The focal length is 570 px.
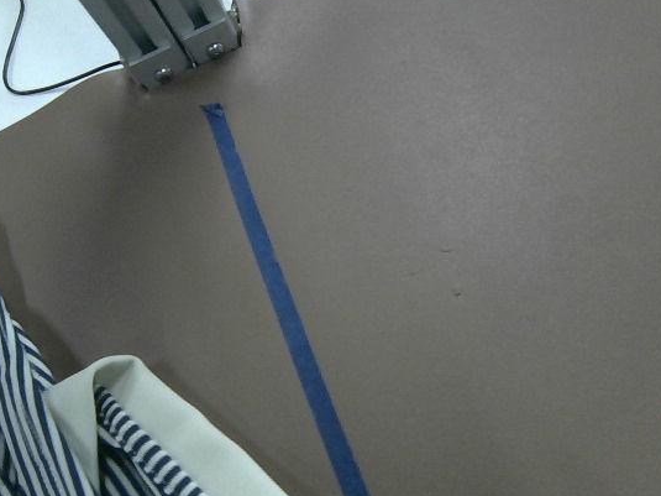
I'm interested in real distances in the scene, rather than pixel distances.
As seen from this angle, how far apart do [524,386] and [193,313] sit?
0.155 m

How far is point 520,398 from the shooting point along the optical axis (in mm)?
231

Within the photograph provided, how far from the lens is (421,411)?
0.777 feet

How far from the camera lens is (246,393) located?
0.841 feet

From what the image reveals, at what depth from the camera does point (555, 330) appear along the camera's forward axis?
0.239 meters

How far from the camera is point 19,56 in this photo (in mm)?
545

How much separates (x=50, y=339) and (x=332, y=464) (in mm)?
160

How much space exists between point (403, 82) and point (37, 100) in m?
0.371

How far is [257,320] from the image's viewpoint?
0.269 meters

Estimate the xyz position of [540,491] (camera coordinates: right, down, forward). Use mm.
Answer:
(80, 92, 216)

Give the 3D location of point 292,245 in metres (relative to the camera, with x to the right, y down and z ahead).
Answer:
(-0.019, -0.001, 0.280)

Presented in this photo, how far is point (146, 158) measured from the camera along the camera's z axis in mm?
321

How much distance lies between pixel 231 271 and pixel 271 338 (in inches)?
1.63

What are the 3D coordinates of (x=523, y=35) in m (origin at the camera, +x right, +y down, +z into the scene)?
(0.100, -0.110, 0.300)

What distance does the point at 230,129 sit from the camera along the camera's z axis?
1.039ft

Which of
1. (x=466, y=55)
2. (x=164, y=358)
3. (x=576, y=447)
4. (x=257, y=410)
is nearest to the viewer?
(x=576, y=447)

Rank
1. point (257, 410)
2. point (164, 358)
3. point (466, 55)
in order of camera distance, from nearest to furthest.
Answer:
point (257, 410)
point (164, 358)
point (466, 55)

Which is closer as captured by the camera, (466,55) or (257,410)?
(257,410)

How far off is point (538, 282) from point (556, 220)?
0.031 meters

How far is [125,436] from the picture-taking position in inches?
9.72

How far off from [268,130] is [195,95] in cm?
5.4

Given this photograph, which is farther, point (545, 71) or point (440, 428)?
point (545, 71)
